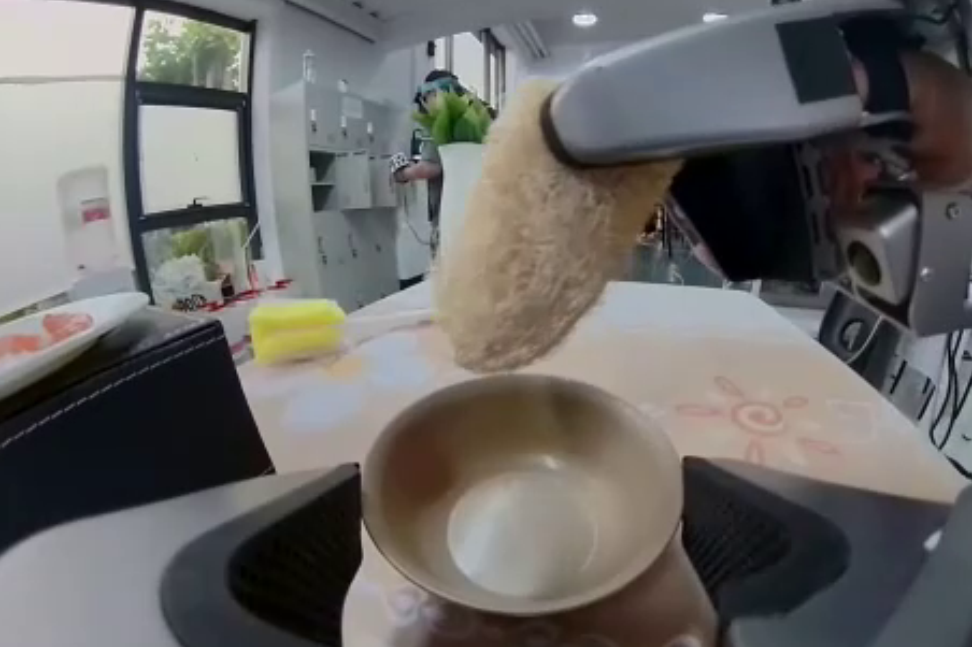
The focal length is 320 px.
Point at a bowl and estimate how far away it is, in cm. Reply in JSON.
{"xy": [517, 493], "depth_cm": 13.8}
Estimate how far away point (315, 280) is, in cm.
206.2
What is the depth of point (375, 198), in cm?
246.0
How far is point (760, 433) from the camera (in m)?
0.178
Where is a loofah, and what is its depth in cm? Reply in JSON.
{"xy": [549, 231], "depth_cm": 10.2}
